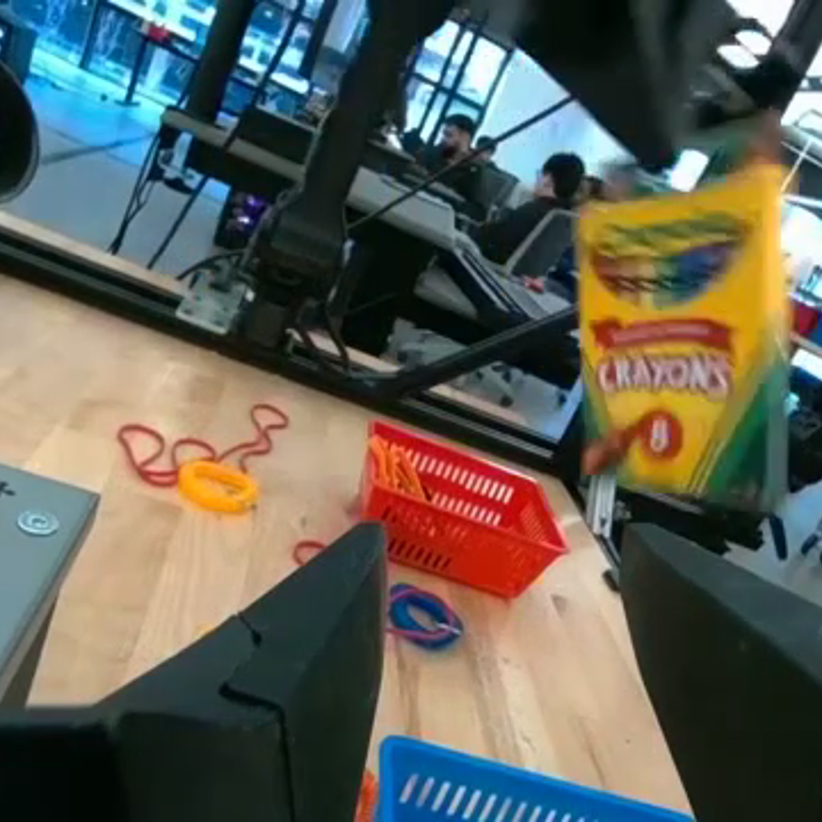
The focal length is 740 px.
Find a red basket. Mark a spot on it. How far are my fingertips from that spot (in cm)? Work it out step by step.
Where the fingertips would meet: at (507, 549), depth ≈ 11.0 cm
Red basket: at (476, 535), depth ≈ 51.1 cm
Forward = object depth − fingertip depth = 51.1 − 11.0 = 40.1 cm
Right of the fingertips ≈ 1.5 cm
Down from the fingertips ≈ 6.1 cm
Total distance = √(forward² + right² + down²) = √(40.1² + 1.5² + 6.1²) = 40.6 cm
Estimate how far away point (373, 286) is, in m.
1.138
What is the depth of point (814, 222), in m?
4.198
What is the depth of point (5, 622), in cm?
16.0
